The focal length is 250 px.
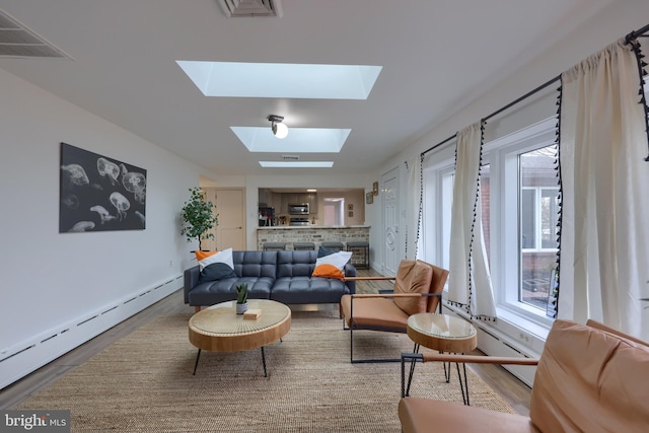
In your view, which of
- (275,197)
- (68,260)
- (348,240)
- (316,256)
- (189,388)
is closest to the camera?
(189,388)

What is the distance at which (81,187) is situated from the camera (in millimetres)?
2600

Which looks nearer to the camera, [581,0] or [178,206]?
[581,0]

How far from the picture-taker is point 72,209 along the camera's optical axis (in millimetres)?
2494

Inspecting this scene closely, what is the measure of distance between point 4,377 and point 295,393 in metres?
2.27

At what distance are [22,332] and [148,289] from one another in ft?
5.23

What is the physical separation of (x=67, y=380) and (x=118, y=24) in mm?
2641

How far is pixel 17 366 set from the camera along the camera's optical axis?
201 cm

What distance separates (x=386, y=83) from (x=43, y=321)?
3.66 metres

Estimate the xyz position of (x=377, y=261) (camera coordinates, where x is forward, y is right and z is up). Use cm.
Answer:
(598, 129, -108)

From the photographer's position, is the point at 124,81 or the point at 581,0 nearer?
the point at 581,0

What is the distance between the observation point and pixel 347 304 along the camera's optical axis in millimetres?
2547

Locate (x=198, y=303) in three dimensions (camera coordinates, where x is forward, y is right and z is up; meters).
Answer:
(3.12, -1.59, -1.10)

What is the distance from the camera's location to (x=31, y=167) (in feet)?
7.02

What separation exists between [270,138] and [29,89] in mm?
2705

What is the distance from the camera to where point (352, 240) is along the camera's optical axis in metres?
6.62

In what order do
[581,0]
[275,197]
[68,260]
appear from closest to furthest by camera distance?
1. [581,0]
2. [68,260]
3. [275,197]

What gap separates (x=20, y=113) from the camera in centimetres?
207

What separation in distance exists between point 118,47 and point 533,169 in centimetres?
338

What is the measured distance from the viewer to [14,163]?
2025 millimetres

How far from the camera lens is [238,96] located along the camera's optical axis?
2.32m

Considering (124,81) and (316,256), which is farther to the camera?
(316,256)

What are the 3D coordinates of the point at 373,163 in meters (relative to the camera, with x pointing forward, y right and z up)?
(5.40, 1.07, 1.15)
